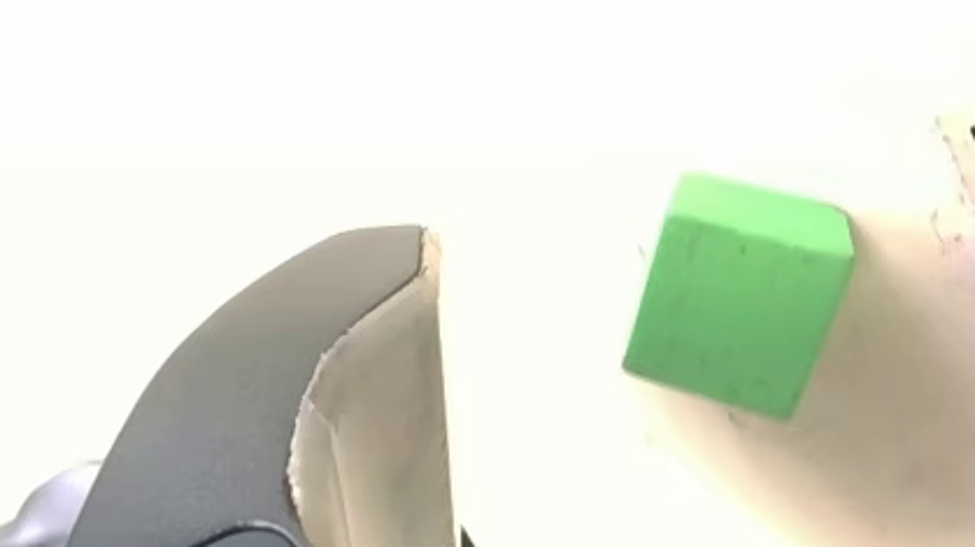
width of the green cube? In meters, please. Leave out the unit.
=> 0.040
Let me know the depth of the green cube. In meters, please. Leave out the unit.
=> 0.193
